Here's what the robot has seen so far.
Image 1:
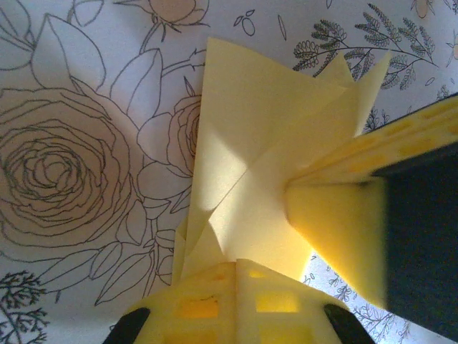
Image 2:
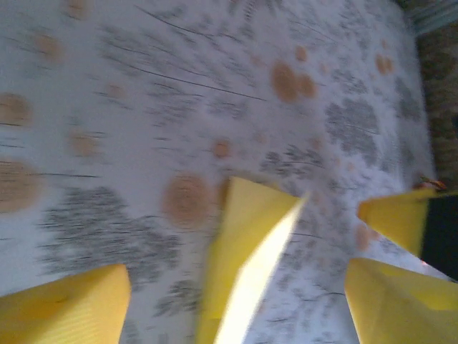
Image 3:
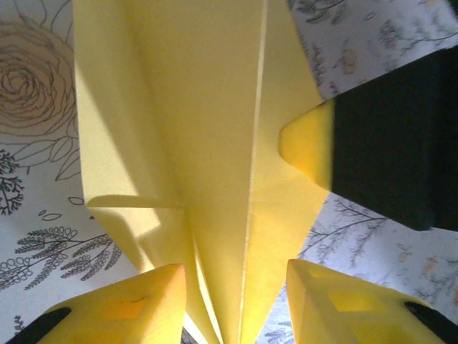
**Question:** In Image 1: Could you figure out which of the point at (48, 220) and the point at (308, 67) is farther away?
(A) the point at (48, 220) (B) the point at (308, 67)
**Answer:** (B) the point at (308, 67)

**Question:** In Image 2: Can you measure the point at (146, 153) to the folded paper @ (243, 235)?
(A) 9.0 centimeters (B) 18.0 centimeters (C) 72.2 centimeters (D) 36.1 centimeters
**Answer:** (A) 9.0 centimeters

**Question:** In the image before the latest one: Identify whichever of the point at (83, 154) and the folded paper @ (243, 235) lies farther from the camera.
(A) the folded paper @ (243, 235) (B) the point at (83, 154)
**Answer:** (A) the folded paper @ (243, 235)

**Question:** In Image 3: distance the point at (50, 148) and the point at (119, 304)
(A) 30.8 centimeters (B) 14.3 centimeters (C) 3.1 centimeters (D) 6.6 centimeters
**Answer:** (D) 6.6 centimeters

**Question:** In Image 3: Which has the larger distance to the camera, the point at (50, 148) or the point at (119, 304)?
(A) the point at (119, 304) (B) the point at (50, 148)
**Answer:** (B) the point at (50, 148)

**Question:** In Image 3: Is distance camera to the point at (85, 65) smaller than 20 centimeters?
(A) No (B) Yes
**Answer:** (B) Yes

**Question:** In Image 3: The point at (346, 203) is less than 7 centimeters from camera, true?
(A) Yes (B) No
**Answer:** (B) No

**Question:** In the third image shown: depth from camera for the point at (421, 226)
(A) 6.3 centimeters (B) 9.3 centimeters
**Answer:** (B) 9.3 centimeters

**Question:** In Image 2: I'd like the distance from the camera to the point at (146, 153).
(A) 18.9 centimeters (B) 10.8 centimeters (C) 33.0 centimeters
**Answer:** (A) 18.9 centimeters

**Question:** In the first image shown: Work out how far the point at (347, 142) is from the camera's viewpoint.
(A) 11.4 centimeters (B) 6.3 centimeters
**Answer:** (A) 11.4 centimeters

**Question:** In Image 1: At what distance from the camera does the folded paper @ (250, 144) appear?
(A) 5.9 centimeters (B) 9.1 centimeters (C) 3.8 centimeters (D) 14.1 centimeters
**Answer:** (B) 9.1 centimeters

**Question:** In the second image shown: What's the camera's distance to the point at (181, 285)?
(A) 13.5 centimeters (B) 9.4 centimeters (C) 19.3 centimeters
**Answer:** (C) 19.3 centimeters

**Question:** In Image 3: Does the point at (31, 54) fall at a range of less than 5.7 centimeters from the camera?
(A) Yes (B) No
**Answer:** (B) No

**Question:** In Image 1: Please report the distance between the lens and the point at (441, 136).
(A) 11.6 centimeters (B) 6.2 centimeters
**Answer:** (B) 6.2 centimeters

